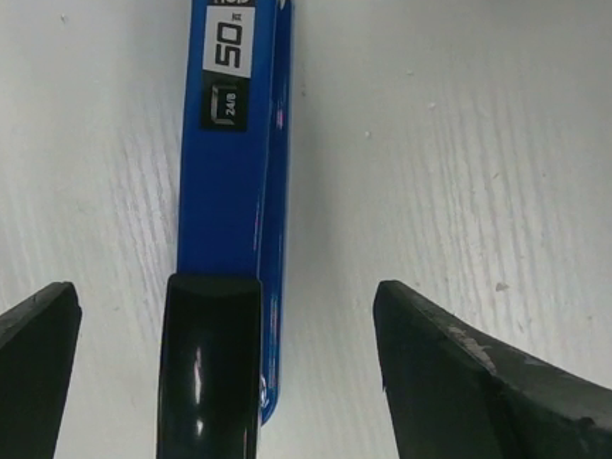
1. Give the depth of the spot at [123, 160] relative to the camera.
20.4 centimetres
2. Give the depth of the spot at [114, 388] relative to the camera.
22.0 centimetres
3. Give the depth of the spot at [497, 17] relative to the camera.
19.7 centimetres
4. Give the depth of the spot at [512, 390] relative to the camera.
8.6 centimetres
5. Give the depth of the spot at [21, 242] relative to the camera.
20.9 centimetres
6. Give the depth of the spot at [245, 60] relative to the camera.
16.3 centimetres
